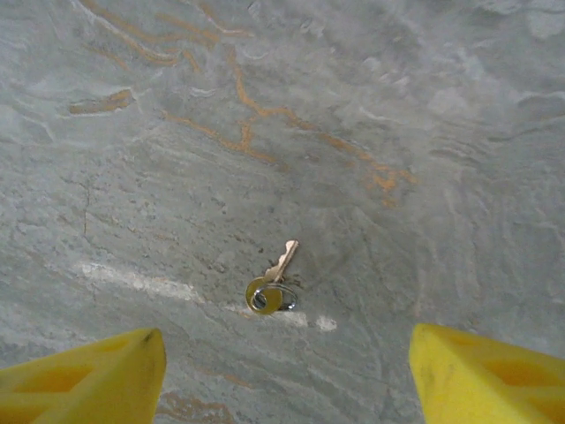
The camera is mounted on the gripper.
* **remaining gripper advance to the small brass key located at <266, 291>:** 0.032 metres
